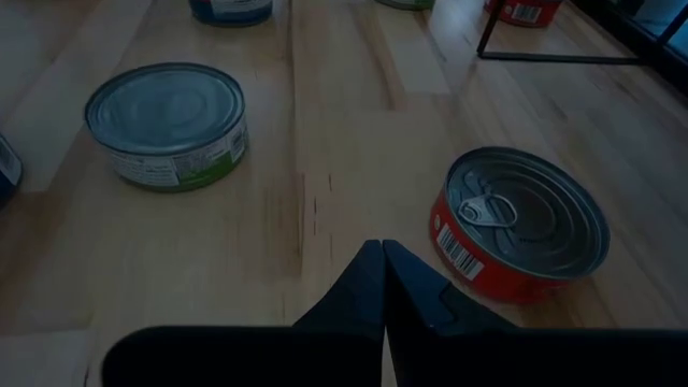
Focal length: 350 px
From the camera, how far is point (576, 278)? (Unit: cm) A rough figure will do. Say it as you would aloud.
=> sixteen centimetres
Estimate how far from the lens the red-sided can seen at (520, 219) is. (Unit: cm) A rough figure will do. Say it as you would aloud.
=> eighteen centimetres
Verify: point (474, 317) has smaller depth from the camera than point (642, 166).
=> yep
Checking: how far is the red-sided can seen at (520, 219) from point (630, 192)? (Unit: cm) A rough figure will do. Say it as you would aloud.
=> thirteen centimetres
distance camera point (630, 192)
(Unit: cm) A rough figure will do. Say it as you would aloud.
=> twenty-four centimetres
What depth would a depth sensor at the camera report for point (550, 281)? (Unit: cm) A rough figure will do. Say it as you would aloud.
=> sixteen centimetres
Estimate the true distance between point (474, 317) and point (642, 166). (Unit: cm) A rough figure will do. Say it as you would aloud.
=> twenty-nine centimetres
